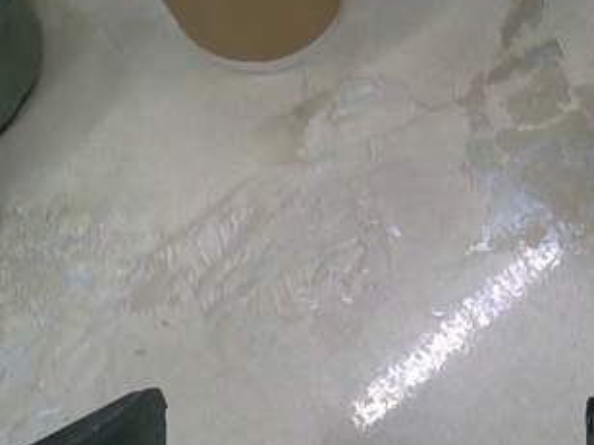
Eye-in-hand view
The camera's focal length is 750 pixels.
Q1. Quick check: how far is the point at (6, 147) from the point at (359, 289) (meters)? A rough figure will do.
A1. 0.14 m

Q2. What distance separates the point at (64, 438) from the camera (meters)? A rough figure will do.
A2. 0.12 m

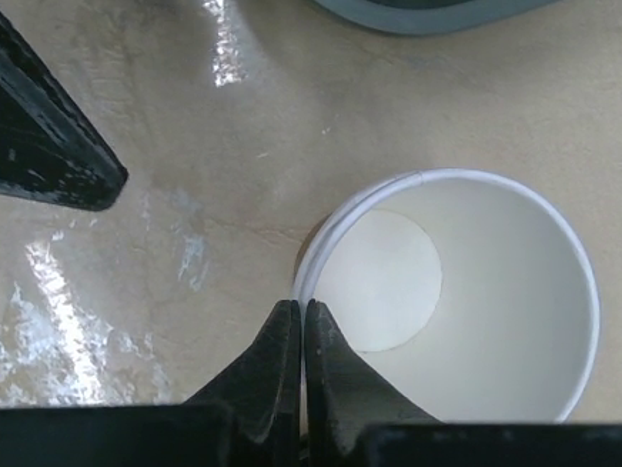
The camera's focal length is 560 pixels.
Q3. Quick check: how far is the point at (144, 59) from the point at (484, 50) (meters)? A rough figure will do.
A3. 0.15 m

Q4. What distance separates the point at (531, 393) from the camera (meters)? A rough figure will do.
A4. 0.17 m

